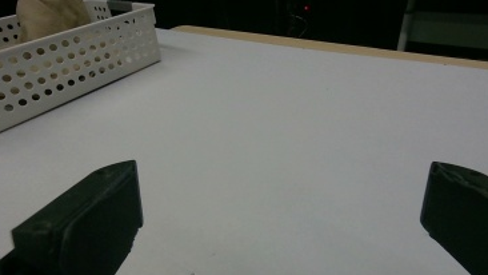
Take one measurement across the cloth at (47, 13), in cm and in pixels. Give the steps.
Physical size: about 9.1 cm
Endpoints: (18, 17), (85, 8)
Size in pixels = sqrt((85 - 18)^2 + (17 - 8)^2) = 68 px
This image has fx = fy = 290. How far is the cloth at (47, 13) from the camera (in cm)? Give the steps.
Distance = focal length * physical size / size in pixels = 290 * 9.1 / 68 = 38.8 cm
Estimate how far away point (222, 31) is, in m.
0.63
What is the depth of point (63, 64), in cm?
35.9
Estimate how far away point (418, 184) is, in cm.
21.6
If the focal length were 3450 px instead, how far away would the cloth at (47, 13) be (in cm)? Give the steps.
Distance = focal length * physical size / size in pixels = 3450 * 9.1 / 68 = 461.7 cm
